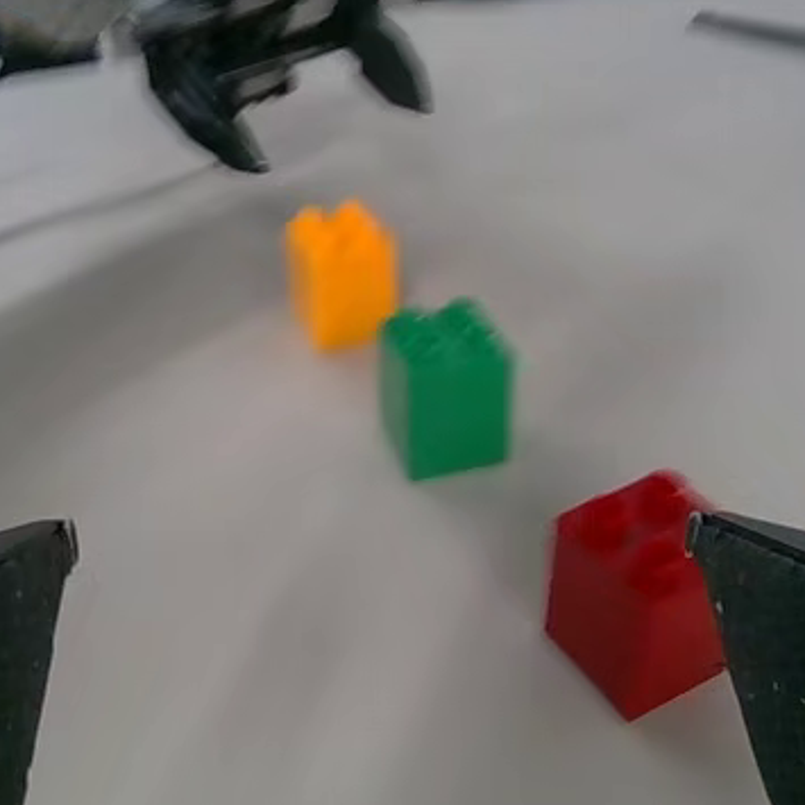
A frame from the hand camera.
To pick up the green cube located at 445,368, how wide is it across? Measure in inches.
around 1.6in
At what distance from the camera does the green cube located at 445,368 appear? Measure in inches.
around 9.5in
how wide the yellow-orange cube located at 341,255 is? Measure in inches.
around 1.6in
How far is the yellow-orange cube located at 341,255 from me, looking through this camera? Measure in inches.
around 11.9in
